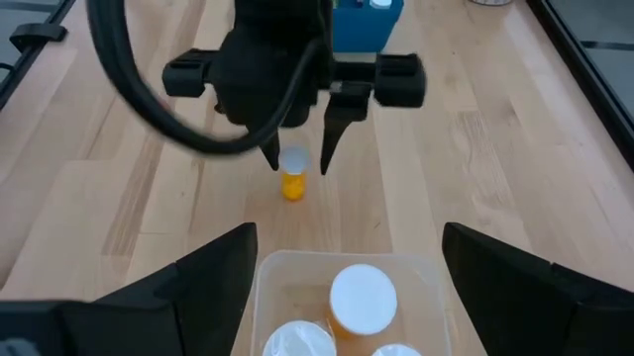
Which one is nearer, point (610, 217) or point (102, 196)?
point (102, 196)

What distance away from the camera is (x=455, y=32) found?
48.7 centimetres

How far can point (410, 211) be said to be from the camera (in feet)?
1.053

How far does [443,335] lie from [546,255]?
13.6cm

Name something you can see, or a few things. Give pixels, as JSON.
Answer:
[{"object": "clear bin", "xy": [297, 273]}]

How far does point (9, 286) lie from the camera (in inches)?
10.13

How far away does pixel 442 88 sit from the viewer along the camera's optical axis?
1.373 ft

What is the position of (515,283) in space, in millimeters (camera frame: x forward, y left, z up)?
(72, -44, -23)

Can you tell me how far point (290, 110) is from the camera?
0.540ft

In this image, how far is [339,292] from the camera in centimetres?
21.0

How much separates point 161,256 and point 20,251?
0.119m

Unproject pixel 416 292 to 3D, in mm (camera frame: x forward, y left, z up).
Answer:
(279, -85, -98)

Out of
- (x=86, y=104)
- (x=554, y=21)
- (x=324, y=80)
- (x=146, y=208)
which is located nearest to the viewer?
(x=324, y=80)

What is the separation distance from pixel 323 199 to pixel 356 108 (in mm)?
119

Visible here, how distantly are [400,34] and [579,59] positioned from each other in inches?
9.86

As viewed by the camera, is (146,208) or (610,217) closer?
(146,208)

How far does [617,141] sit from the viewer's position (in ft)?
1.263

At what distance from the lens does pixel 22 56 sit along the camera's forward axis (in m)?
0.393
